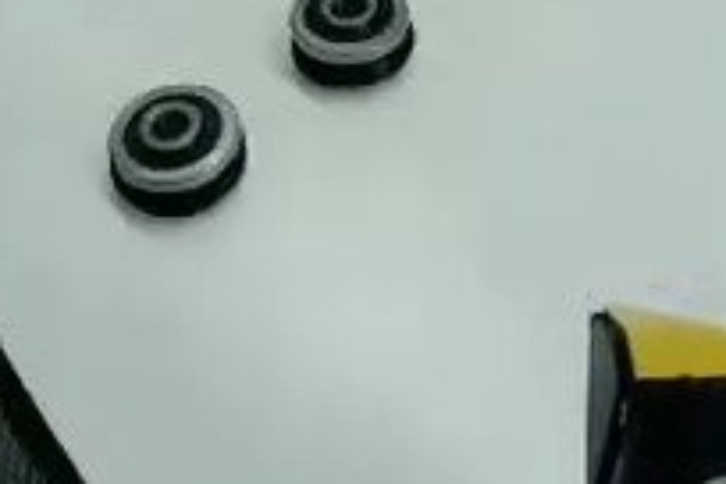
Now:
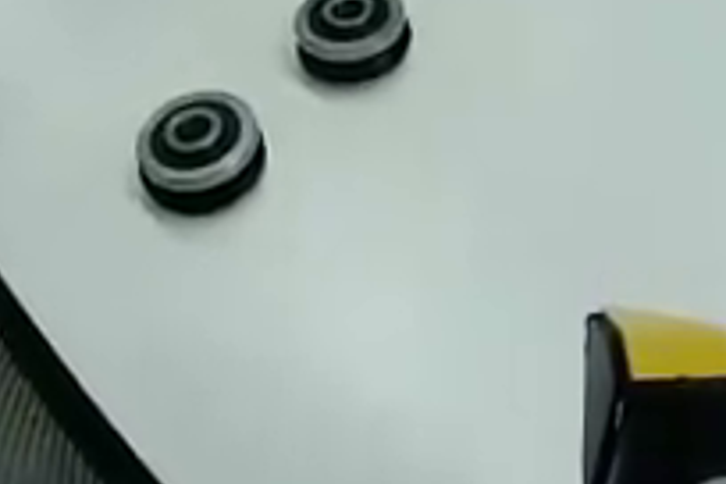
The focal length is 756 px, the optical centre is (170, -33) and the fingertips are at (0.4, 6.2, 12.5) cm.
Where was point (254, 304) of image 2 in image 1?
[231, 310]
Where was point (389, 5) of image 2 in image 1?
[393, 5]
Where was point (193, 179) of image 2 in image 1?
[169, 180]
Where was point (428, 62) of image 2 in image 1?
[429, 63]
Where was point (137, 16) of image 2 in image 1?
out of view
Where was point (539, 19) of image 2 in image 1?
[542, 34]
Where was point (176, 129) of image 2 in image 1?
[152, 124]
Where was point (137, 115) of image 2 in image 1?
[112, 106]
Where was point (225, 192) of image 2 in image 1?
[203, 195]
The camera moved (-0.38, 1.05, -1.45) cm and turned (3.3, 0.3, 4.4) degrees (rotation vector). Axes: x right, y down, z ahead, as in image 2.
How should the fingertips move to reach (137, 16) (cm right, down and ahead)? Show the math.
Same point in image 1: out of view, so can't triangulate
Estimated depth ≈ 34.0 cm
Right of the camera = (x − centre x) × depth / focal length = (137 − 170) × 34.0 / 756 = -1.5 cm
Down from the camera = (y − centre y) × depth / focal length = (16 − (-33)) × 34.0 / 756 = 2.2 cm
From the fingertips = (right, down, depth) − fingertips = (-1.5, 2.2, 34.0) − (0.4, 6.2, 12.5) = (-1.9, -4.0, 21.5) cm
Between the fingers? no
